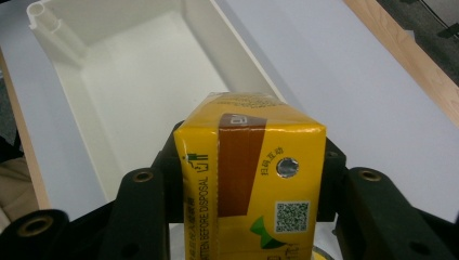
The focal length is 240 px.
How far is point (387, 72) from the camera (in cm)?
33.4
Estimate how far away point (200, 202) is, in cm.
7.3
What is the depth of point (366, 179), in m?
0.071
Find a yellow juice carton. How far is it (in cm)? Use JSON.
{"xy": [250, 143], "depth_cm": 6.8}
